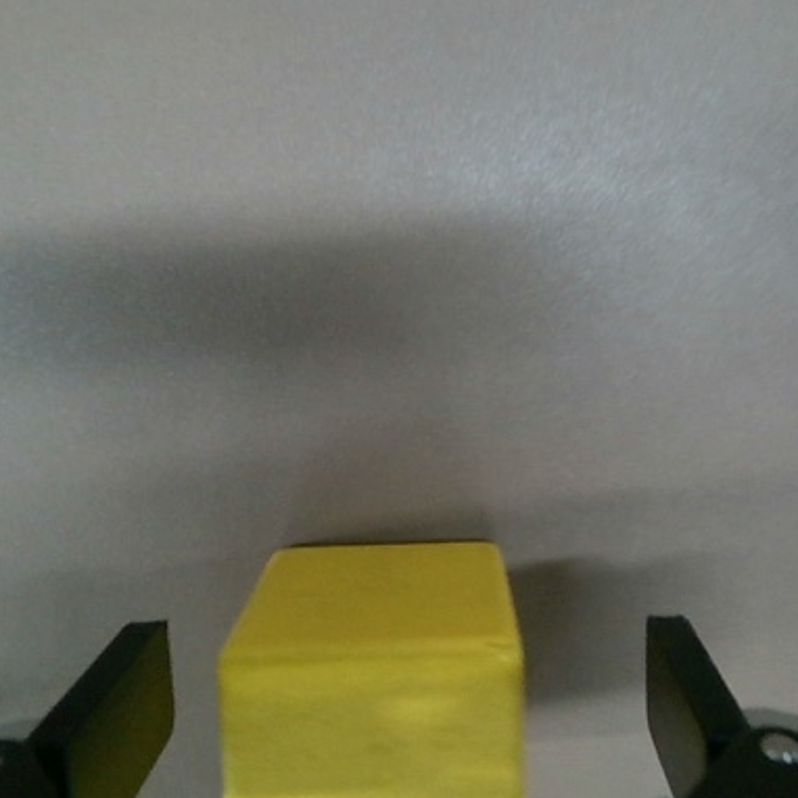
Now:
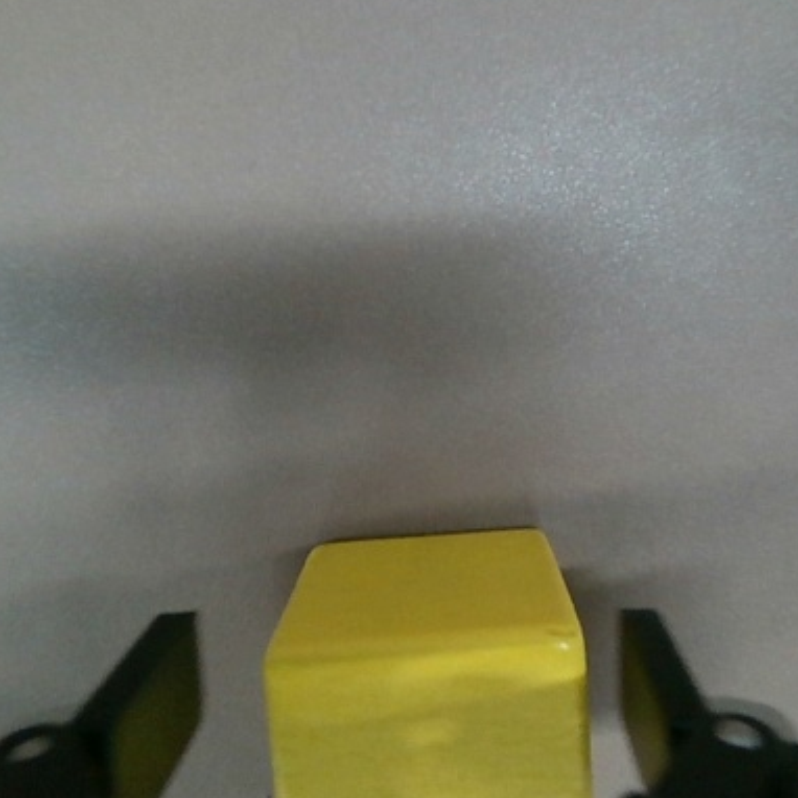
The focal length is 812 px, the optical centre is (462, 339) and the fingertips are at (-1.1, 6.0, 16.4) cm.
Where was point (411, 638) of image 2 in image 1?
[361, 644]
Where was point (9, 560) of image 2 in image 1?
out of view
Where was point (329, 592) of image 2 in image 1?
[286, 596]
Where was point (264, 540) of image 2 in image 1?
[230, 540]
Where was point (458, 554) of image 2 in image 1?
[411, 564]
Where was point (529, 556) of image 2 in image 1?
[478, 569]
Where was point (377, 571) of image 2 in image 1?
[335, 576]
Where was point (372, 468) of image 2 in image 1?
[339, 475]
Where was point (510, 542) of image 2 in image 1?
[462, 554]
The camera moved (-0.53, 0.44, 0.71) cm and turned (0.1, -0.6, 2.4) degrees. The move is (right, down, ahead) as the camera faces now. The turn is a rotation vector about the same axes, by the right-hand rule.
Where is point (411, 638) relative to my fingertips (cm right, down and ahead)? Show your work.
Match in image 1: (361, 644)
Lens distortion: small
With the camera's turn undone = (361, 644) rotated by (-0.1, 0.6, -2.4) degrees = (382, 649)
Shift in x = 382 − 411 = -29 px
Pixels from centre = 382 − 462 = -80 px
Depth = (focal length × move right − pixels from centre × move ahead) / shift = (812 × (-0.53) − (-80) × 0.71) / (-29) = (-430.36 − (-56.8)) / (-29) = -373.56 / (-29) = 12.9 cm
Right of the camera = (x − centre x) × depth / focal length = (411 − 462) × 12.9 / 812 = -0.8 cm
Down from the camera = (y − centre y) × depth / focal length = (638 − 339) × 12.9 / 812 = 4.8 cm
Offset = (right, down, depth) − fingertips = (-0.8, 4.8, 12.9) − (-1.1, 6.0, 16.4) = (0.3, -1.2, -3.5) cm
Between the fingers? maybe
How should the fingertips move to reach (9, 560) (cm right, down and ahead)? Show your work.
Match in image 1: out of view, so can't triangulate
Depth by eye ≈ 16.9 cm
Right of the camera = (x − centre x) × depth / focal length = (9 − 462) × 16.9 / 812 = -9.4 cm
Down from the camera = (y − centre y) × depth / focal length = (560 − 339) × 16.9 / 812 = 4.6 cm
Offset = (right, down, depth) − fingertips = (-9.4, 4.6, 16.9) − (-1.1, 6.0, 16.4) = (-8.3, -1.4, 0.5) cm
Between the fingers? no
